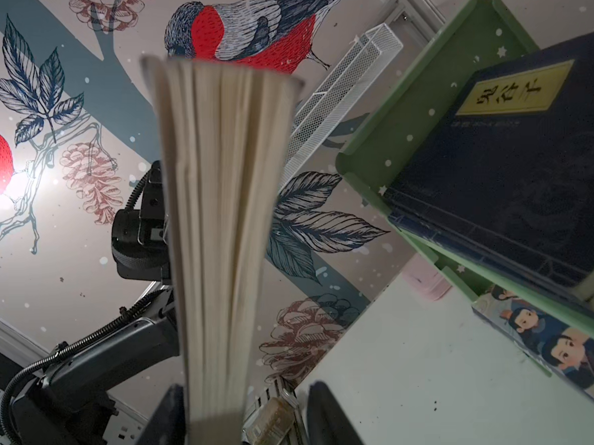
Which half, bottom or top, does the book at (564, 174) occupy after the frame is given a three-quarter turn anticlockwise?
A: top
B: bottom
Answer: B
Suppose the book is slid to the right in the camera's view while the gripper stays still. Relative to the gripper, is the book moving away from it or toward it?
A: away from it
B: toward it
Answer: A
